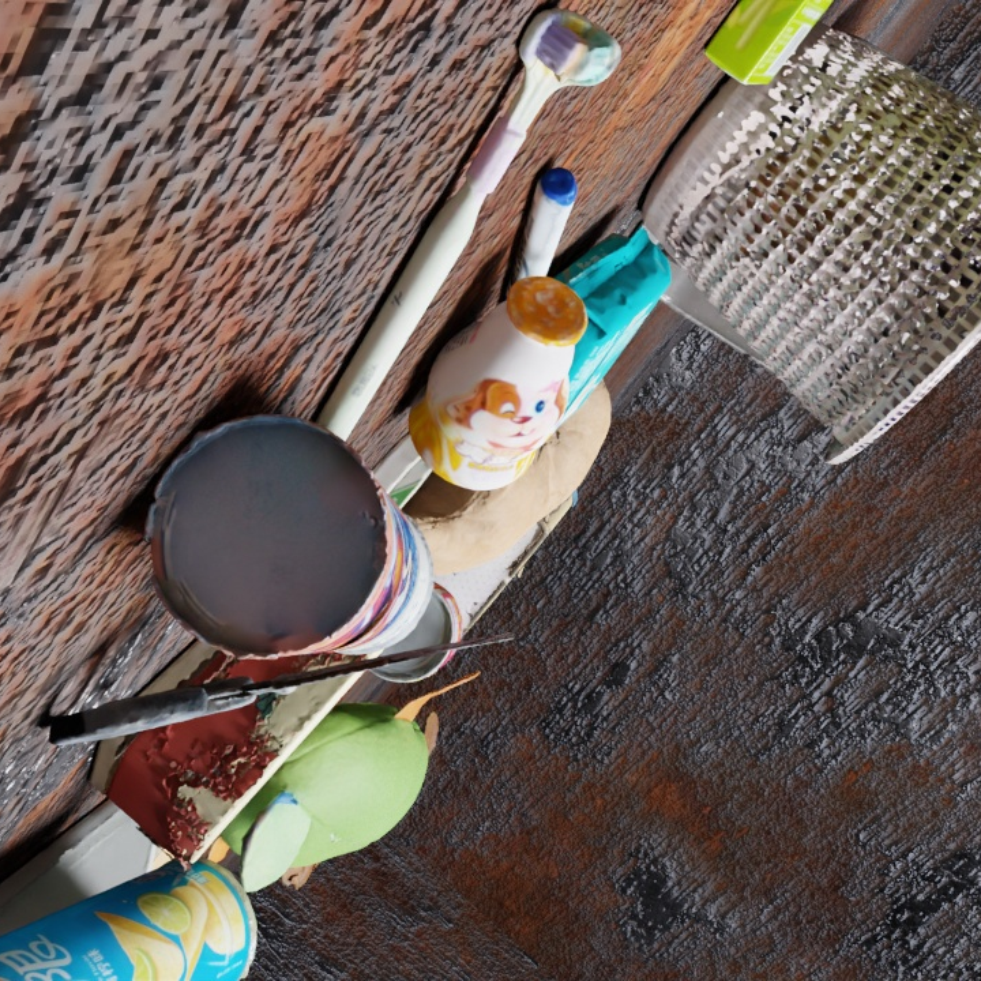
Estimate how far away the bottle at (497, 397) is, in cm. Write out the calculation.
Opposite edges: (574, 291), (434, 475)
True size parallel to the image plane ~ 10.2 cm
Apparent size = sqrt((574 - 434)**2 + (475 - 291)**2) = 231 px
Focal length ~ 1250 px
Distance = focal length * true size / apparent size = 1250 * 10.2 / 231 = 55.2 cm
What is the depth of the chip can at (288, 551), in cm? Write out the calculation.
Opposite edges: (148, 538), (423, 538)
True size parallel to the image plane ~ 9.9 cm
Apparent size = 423 - 148 = 275 px
Distance = focal length * true size / apparent size = 1250 * 9.9 / 275 = 45.0 cm
